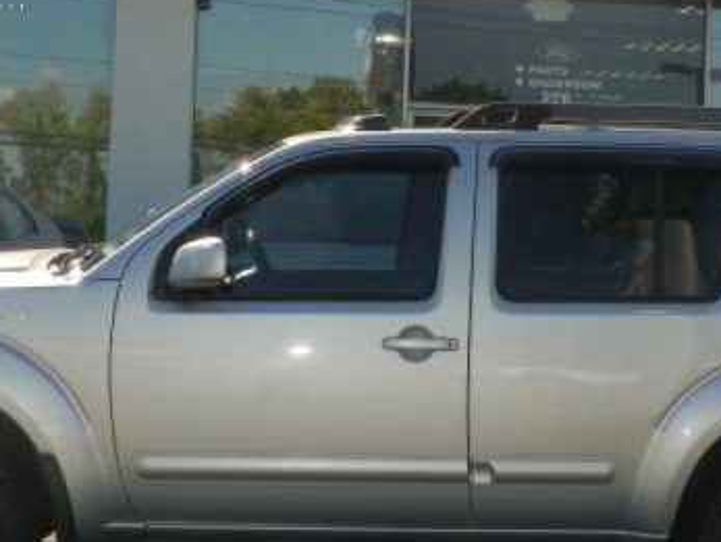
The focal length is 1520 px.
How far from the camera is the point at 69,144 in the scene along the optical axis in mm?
14982

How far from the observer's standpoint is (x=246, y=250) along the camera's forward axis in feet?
18.4

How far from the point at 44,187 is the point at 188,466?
1016cm

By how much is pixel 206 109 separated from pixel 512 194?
9.56 meters

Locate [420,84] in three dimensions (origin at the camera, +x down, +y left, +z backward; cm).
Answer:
(-185, -60, -1501)

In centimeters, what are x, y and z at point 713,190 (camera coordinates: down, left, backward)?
(-30, -131, -561)

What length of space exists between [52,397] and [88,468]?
27cm

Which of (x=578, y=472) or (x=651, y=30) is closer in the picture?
(x=578, y=472)

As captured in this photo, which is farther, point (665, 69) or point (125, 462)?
point (665, 69)

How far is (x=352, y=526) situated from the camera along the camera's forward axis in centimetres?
538

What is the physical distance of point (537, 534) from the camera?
17.7 ft

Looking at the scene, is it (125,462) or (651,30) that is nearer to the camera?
(125,462)

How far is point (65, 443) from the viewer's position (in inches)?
210

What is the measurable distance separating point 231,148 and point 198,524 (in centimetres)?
966

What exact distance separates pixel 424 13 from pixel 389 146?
9.59 metres

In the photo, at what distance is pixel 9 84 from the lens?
15020 millimetres

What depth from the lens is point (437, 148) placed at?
559cm

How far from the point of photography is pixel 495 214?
18.1 feet

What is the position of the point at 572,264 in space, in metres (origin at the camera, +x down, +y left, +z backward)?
(-0.02, -0.77, -5.52)

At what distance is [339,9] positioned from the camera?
14943mm

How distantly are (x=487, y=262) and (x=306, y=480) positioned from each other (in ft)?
3.28
